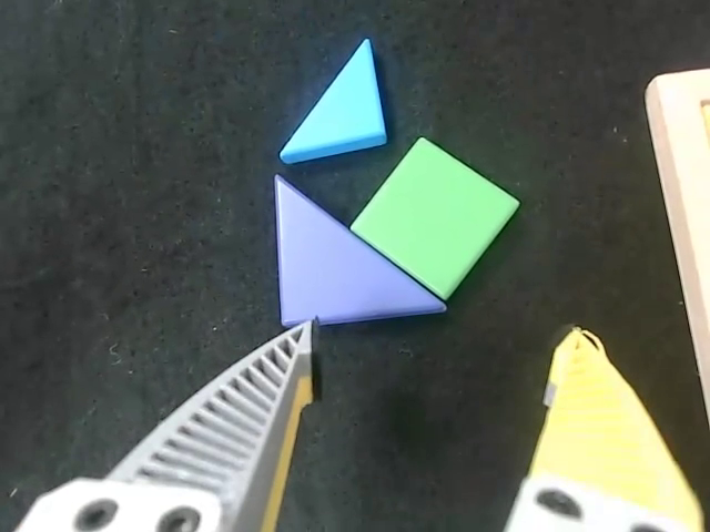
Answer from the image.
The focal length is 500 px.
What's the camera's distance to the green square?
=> Approximately 0.140 meters
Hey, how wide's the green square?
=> Approximately 0.035 meters
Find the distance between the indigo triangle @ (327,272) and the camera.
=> Approximately 0.142 meters
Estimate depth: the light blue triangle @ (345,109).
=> Approximately 0.155 meters
